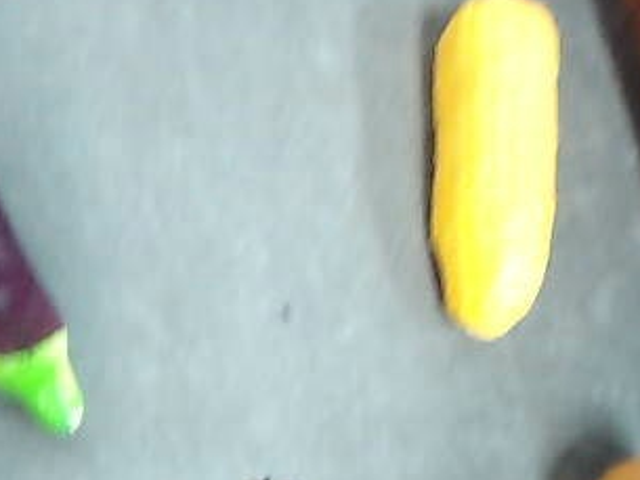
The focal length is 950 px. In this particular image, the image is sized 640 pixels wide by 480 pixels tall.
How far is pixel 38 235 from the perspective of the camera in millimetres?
282

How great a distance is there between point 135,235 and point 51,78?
56 millimetres

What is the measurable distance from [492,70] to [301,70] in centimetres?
6.8

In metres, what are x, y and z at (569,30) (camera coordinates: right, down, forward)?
(0.109, -0.092, 0.438)

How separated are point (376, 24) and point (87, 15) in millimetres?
117

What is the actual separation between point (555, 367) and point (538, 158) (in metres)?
0.08

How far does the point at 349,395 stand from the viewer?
31.6cm

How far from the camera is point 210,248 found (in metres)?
0.31

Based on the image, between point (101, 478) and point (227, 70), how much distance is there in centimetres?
14.9

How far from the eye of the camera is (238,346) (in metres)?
0.30

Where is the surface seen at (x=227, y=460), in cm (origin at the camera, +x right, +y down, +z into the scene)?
(-2.8, 6.7, 28.6)

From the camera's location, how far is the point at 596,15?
450 mm

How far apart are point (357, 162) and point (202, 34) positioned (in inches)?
2.80

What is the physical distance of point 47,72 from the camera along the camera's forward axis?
0.30m

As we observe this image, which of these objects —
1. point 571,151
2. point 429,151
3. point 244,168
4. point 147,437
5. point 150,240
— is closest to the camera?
point 147,437

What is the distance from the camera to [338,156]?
348 mm

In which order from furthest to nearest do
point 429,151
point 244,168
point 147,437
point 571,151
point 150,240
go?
point 571,151, point 429,151, point 244,168, point 150,240, point 147,437

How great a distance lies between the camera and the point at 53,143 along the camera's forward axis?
0.966 ft

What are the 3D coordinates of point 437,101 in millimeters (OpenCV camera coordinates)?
(44, -52, 367)

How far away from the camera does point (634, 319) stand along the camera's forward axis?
0.40m

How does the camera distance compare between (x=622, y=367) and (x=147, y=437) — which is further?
(x=622, y=367)

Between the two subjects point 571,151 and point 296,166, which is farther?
point 571,151

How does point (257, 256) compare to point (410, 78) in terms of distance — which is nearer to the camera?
point (257, 256)
